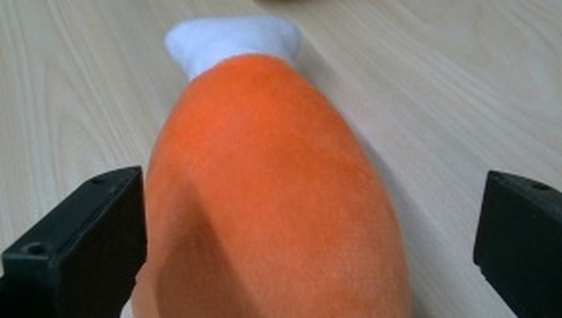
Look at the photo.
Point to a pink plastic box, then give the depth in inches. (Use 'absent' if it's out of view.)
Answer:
absent
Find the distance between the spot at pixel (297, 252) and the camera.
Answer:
About 4.0 inches.
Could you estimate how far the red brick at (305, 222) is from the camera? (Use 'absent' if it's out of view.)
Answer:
absent
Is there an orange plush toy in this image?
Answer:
Yes.
